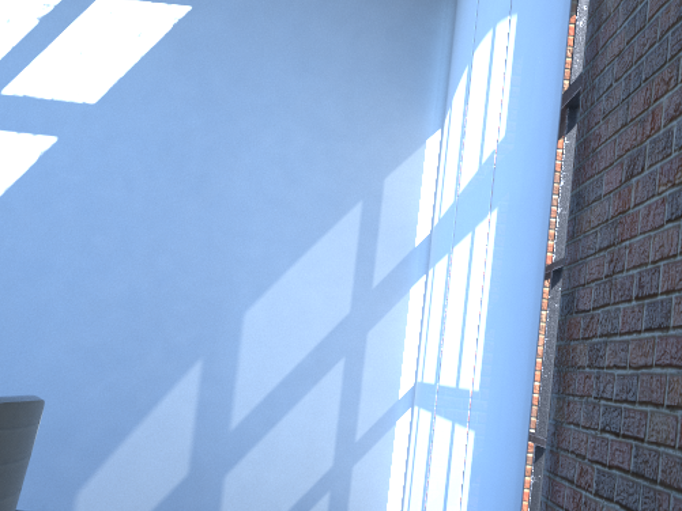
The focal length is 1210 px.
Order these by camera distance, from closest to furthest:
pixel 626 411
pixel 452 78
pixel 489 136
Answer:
pixel 626 411, pixel 489 136, pixel 452 78

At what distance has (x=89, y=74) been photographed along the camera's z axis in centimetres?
696

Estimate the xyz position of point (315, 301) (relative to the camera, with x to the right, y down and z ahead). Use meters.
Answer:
(-0.15, 0.26, 6.86)

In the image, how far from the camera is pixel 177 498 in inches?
265

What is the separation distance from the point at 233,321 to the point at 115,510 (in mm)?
1250

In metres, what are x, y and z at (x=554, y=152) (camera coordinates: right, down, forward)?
(0.54, -0.26, 3.05)

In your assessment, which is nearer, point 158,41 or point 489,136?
point 489,136

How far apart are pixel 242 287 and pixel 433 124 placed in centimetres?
144

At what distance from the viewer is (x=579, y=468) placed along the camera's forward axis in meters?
2.71

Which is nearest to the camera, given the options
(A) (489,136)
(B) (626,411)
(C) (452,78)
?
(B) (626,411)

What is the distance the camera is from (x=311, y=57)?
22.9ft

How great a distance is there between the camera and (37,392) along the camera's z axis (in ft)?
22.3

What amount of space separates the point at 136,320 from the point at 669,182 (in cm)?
495

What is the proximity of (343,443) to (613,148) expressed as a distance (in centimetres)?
430

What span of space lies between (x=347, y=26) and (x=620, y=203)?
460 centimetres

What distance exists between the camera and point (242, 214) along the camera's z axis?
690 cm

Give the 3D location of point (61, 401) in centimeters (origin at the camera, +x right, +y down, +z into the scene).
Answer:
(-158, 83, 679)

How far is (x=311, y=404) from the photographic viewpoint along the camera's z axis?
6.80m

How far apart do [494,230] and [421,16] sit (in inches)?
127

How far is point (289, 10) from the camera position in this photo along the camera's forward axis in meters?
7.01

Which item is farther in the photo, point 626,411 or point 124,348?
point 124,348

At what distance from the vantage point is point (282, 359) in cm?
682
